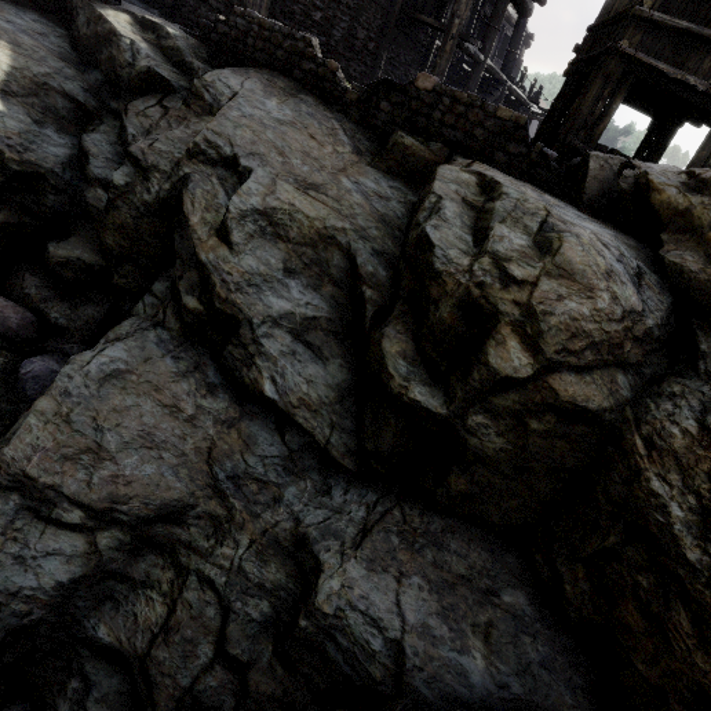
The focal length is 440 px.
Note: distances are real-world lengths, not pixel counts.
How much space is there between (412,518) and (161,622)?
261cm

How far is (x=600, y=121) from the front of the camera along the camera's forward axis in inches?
400

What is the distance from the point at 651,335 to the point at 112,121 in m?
8.80

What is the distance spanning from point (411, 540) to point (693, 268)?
391 centimetres

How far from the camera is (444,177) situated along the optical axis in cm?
532

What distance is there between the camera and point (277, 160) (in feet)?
20.5

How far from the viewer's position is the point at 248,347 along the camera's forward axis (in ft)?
17.6

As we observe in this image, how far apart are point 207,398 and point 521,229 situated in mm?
4004

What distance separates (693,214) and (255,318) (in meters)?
4.92

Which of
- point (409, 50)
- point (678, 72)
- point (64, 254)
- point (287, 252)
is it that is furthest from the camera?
point (409, 50)

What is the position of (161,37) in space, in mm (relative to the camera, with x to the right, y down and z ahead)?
(-3413, -5637, 7897)

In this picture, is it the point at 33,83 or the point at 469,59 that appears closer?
the point at 33,83

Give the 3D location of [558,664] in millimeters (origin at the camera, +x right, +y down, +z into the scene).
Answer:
(1958, 2965, 4193)

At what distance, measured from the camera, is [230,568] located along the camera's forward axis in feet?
14.8

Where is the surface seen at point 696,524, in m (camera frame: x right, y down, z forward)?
(2.70, 1.33, 3.38)

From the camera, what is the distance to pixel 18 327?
675 cm

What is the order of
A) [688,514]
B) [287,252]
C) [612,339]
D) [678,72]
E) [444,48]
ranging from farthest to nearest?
1. [444,48]
2. [678,72]
3. [287,252]
4. [612,339]
5. [688,514]

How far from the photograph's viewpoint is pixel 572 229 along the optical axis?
420 centimetres

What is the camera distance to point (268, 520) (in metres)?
4.77

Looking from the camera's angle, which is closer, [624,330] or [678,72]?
[624,330]

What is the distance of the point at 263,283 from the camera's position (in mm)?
5534

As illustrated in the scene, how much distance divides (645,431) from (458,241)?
2.44 meters

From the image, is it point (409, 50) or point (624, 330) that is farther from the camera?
point (409, 50)
